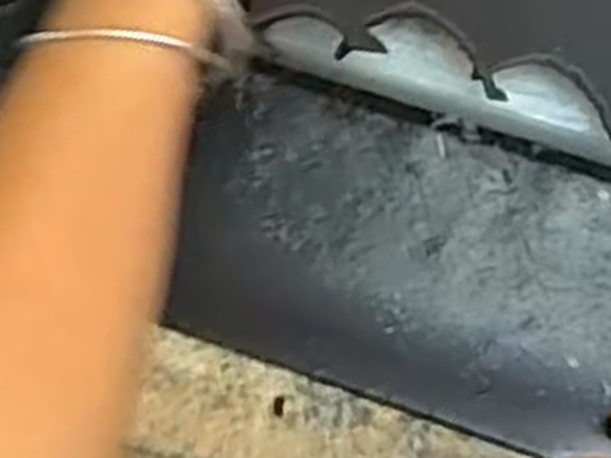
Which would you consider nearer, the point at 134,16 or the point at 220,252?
the point at 134,16

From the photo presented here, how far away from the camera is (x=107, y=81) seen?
0.374 meters

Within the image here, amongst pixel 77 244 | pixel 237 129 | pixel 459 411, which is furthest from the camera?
pixel 237 129

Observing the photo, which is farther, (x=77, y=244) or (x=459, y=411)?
(x=459, y=411)

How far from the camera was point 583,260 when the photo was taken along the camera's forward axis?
534 millimetres

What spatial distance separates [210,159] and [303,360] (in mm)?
109

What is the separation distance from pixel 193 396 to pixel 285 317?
0.179ft

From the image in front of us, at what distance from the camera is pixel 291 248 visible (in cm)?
54.8

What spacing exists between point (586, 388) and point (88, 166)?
0.255m

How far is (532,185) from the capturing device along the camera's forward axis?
54.5 centimetres

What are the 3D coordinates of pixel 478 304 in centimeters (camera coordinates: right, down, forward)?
(8.0, 3.5, 53.1)

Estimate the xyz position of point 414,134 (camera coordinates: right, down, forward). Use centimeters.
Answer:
(5.3, -4.6, 55.7)

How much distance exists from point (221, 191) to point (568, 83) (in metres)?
0.170

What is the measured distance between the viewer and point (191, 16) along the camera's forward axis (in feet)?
1.306

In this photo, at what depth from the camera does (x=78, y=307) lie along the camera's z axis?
14.66 inches

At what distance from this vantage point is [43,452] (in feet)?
1.174

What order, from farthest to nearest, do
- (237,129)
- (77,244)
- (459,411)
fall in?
(237,129) > (459,411) > (77,244)

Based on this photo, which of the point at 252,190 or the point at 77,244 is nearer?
the point at 77,244

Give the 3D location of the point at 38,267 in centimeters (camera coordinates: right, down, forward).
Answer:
(-8.2, 1.2, 36.7)

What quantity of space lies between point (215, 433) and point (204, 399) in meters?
0.016

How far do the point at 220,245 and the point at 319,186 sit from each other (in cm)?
5.4

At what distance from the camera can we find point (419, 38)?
0.524 m

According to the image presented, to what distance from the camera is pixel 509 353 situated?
20.55 inches
